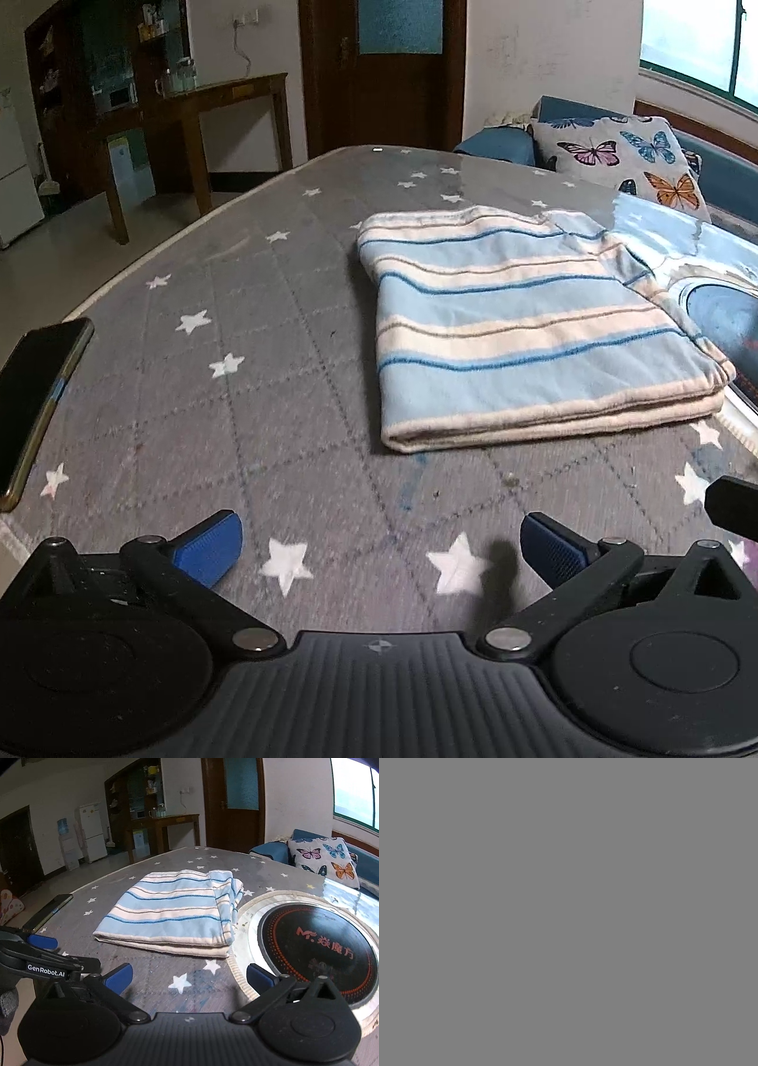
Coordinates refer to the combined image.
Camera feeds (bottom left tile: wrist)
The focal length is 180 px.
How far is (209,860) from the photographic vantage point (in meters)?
0.535

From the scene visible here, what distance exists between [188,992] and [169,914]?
11.2cm

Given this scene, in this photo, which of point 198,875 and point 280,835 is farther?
point 280,835

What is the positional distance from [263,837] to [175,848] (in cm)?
152.0

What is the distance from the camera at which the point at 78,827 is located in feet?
9.979

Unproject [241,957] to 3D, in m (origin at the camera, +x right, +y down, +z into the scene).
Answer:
(0.061, 0.042, 0.197)

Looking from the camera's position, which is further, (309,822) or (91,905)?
(309,822)

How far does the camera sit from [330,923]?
244 millimetres

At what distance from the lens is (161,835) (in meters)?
1.856

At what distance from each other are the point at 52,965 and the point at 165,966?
12.0 cm

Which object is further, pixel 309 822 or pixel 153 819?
pixel 153 819

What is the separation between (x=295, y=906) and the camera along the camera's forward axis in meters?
0.292

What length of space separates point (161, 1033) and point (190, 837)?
2.712 m

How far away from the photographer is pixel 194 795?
78.48 inches

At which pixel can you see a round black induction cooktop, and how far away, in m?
(315, 950), 0.199 m

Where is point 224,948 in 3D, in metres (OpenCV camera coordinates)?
(0.038, 0.029, 0.188)

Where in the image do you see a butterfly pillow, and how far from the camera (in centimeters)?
(327, 860), 102.0 centimeters

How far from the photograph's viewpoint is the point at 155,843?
3.070m

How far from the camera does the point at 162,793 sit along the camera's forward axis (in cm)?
230.5
